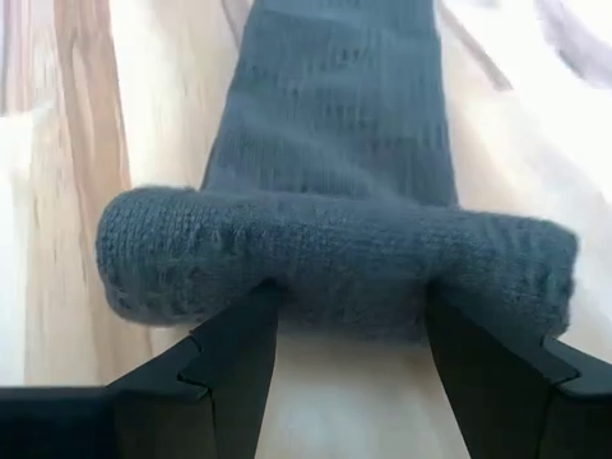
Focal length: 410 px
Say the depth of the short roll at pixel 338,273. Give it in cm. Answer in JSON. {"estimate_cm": 10.7}
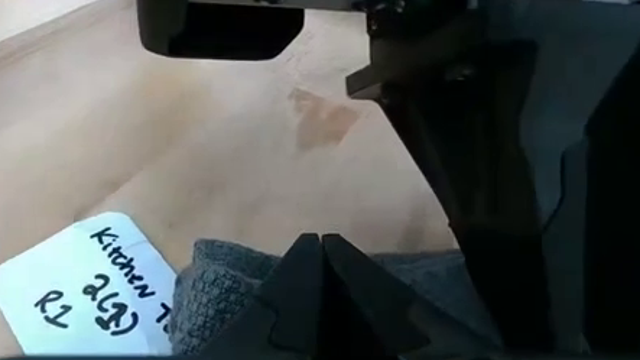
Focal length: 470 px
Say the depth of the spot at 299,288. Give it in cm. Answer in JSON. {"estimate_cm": 7.6}
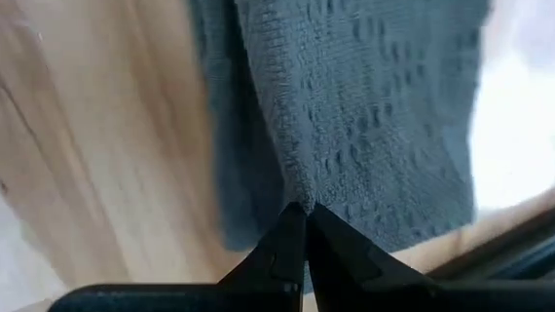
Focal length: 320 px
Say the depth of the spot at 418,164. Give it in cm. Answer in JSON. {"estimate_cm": 16.1}
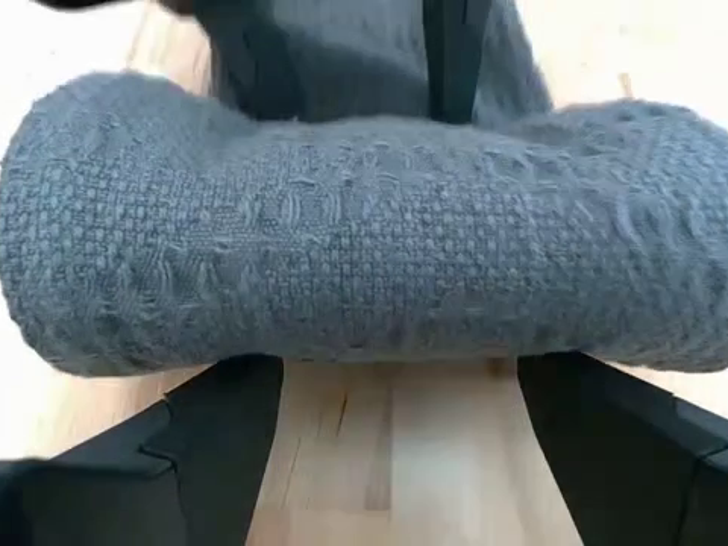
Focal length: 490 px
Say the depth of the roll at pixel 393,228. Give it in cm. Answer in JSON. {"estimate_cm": 6.7}
